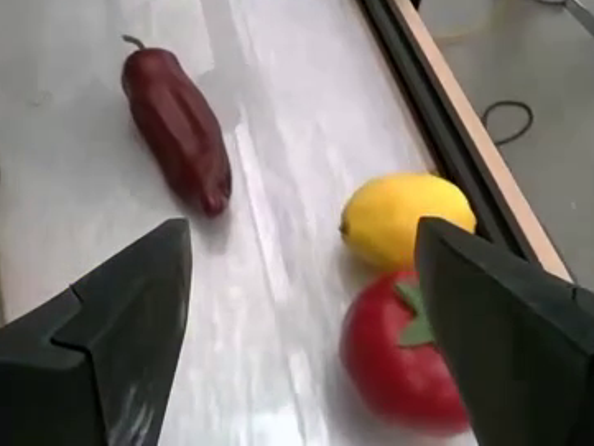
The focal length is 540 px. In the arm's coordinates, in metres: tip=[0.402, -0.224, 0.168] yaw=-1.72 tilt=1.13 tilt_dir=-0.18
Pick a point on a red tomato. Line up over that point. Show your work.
Red tomato: pixel (400, 374)
Spot straight below the gripper: below the image
Error right in the image ≈ 0.052 m
Error up in the image ≈ 0.018 m
Image right, in the arm's axes = (cos(yaw), sin(yaw)) = (cos(-1.72), sin(-1.72)) = (-0.149, -0.989)
Image up, in the arm's axes = (-sin(yaw), cos(yaw)) = (0.989, -0.149)
Move = error right × image right + error up × image up = 0.052 × (-0.149, -0.989) + 0.018 × (0.989, -0.149) = (0.010, -0.054) m
Target = tip + move = (0.402, -0.224) + (0.010, -0.054) = (0.412, -0.278) m
Distance to move = √(0.010² + (-0.054)²) = 0.055 m
Lined up before the move (within 0.02 m)? 0.055 ≥ 0.02, so no
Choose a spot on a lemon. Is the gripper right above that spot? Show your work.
Lemon: pixel (400, 198)
Spot straight below the gripper: below the image
Error right in the image ≈ 0.069 m
Error up in the image ≈ 0.104 m
Image right, in the arm's axes = (cos(yaw), sin(yaw)) = (cos(-1.72), sin(-1.72)) = (-0.149, -0.989)
Image up, in the arm's axes = (-sin(yaw), cos(yaw)) = (0.989, -0.149)
Move = error right × image right + error up × image up = 0.069 × (-0.149, -0.989) + 0.104 × (0.989, -0.149) = (0.093, -0.084) m
Target = tip + move = (0.402, -0.224) + (0.093, -0.084) = (0.495, -0.308) m
Distance to move = √(0.093² + (-0.084)²) = 0.125 m
Lined up (within 0.02 m)? 0.125 ≥ 0.02, so no
